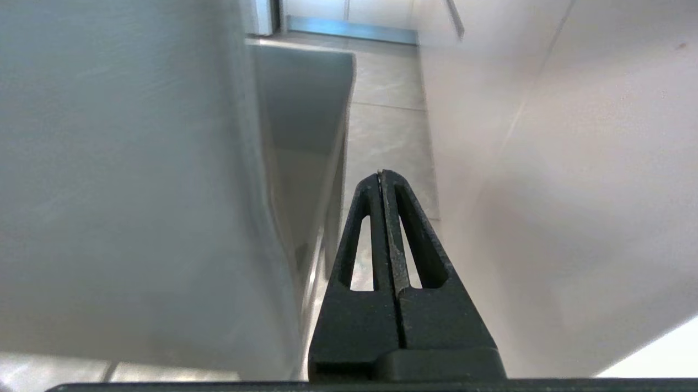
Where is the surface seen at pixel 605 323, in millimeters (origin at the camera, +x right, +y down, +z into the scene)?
(212, 106, 289)

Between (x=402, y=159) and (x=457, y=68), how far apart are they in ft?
1.345

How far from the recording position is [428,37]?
1.502 m

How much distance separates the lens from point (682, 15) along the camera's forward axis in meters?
0.252

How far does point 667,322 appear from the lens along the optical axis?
23.4 centimetres

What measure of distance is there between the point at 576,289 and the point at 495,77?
0.425m

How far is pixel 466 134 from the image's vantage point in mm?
785

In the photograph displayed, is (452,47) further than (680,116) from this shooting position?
Yes

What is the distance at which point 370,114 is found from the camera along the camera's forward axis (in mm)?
1413

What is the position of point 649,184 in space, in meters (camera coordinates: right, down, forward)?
(0.225, -0.009, 0.262)

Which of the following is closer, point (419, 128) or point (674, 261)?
point (674, 261)

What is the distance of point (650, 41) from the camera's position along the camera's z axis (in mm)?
278

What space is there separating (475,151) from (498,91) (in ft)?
0.428

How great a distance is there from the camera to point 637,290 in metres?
0.261

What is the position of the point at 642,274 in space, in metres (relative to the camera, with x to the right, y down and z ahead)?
(0.217, 0.058, 0.258)

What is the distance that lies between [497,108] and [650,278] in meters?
0.404

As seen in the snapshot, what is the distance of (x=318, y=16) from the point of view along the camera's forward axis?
184.6 centimetres

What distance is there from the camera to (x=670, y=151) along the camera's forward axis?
0.247 metres

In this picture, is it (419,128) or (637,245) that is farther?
(419,128)

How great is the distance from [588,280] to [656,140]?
132 mm

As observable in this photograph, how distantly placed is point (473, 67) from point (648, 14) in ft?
1.675

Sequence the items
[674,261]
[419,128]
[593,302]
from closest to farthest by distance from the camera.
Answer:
[674,261]
[593,302]
[419,128]

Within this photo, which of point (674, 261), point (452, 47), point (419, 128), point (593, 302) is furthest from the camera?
point (419, 128)
